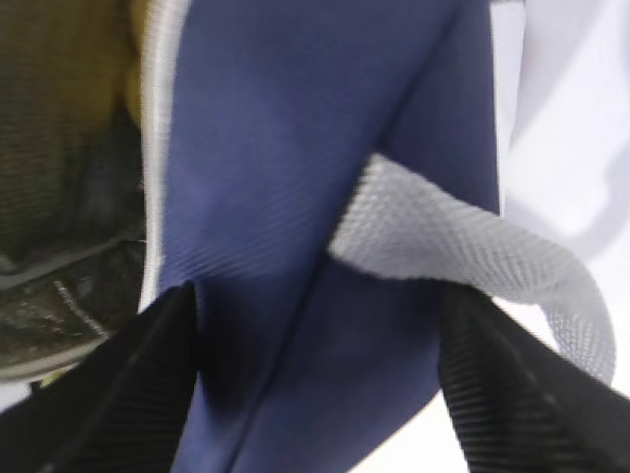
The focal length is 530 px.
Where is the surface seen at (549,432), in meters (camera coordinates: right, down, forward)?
(0.030, 0.025, 0.071)

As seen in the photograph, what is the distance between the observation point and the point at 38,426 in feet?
0.230

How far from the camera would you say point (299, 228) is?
10.4cm

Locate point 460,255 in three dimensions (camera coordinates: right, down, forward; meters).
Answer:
(0.030, 0.004, 0.109)

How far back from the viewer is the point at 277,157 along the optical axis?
10.3 centimetres

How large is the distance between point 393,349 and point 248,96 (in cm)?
6.5

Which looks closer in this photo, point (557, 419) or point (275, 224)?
point (557, 419)

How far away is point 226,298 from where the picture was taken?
0.115 m

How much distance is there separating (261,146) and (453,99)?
40mm

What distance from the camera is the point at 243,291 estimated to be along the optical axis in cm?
11.2

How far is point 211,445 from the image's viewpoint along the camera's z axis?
124mm

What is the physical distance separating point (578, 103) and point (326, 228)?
0.176m

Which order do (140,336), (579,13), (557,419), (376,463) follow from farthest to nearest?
1. (376,463)
2. (579,13)
3. (140,336)
4. (557,419)

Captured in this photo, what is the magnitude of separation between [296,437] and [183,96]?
0.258 ft

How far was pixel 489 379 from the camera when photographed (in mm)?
92

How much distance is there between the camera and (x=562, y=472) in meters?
0.067

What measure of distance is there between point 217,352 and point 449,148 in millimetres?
67

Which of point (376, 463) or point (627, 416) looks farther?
point (376, 463)

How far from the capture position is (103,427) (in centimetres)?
7.4

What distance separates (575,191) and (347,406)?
0.534 ft

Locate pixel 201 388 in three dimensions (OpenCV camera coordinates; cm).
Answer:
(-2.6, 3.5, 12.4)

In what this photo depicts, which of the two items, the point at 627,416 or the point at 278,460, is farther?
the point at 278,460

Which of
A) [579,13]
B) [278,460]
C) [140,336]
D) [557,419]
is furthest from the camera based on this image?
[579,13]
